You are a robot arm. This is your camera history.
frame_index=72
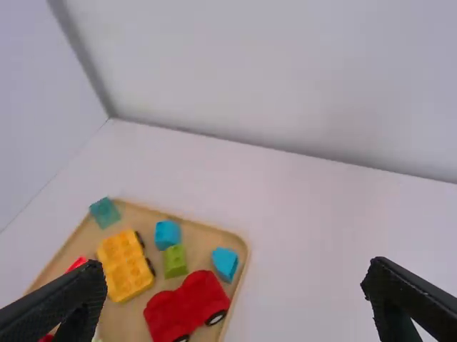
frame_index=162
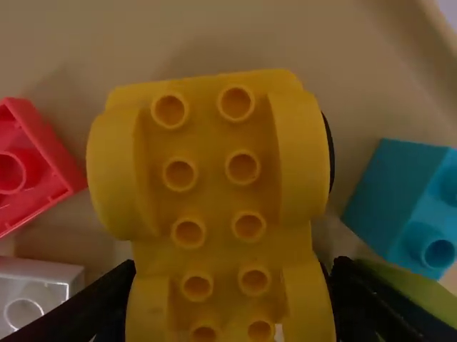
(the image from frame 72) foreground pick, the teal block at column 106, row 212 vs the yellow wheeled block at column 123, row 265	The yellow wheeled block.
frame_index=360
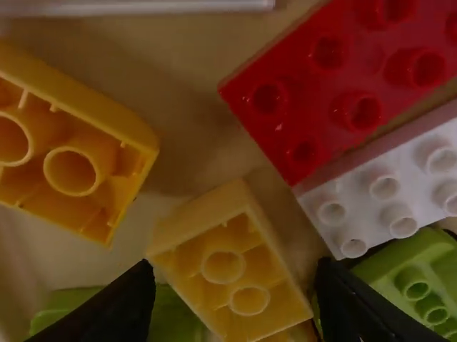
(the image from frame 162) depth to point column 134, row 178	6.3 cm.
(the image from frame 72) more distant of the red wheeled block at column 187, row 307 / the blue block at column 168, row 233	The blue block.
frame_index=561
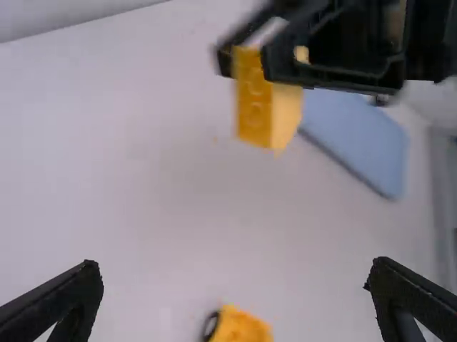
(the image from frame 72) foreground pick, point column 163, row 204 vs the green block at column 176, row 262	The green block at column 176, row 262.
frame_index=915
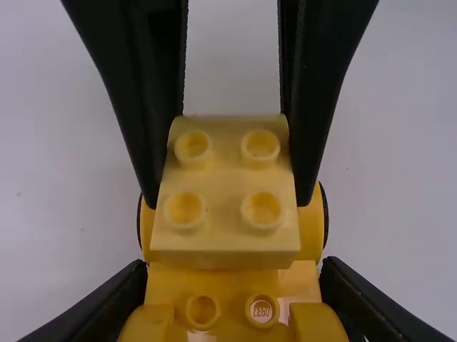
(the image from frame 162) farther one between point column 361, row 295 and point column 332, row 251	Point column 332, row 251.
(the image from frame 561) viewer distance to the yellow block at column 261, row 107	14.2 cm.
